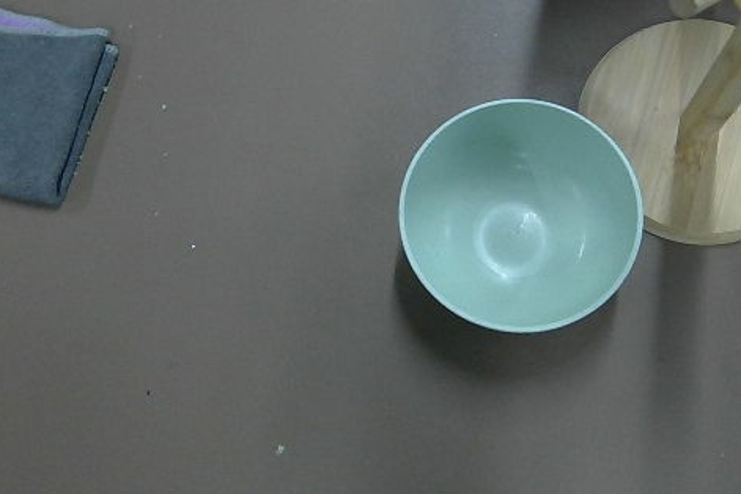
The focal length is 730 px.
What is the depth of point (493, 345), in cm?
43.9
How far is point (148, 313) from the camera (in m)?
0.457
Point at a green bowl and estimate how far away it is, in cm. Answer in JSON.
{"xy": [518, 216], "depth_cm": 45.2}
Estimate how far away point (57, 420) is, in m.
0.441
